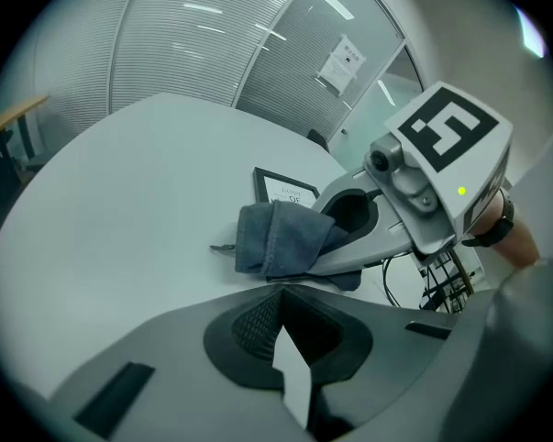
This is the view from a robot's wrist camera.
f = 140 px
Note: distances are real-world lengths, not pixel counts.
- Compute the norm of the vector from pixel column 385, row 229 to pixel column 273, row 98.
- 1.384 m
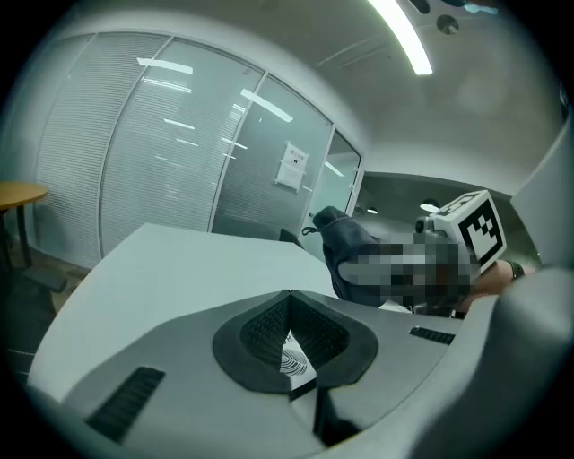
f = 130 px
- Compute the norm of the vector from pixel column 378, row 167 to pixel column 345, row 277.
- 2.925 m
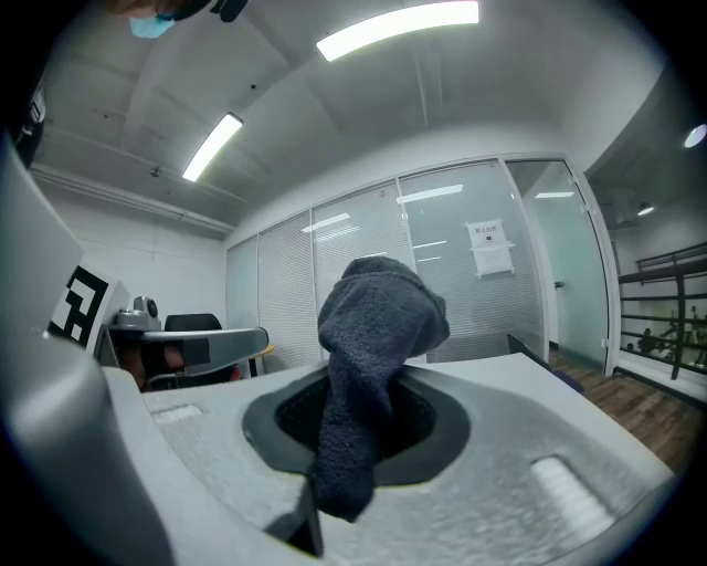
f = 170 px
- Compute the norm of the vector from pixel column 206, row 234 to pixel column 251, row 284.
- 1.663 m
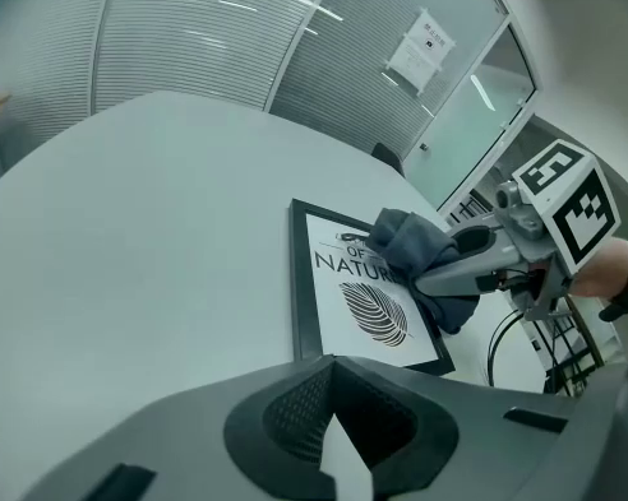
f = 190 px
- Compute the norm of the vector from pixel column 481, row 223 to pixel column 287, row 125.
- 0.607 m
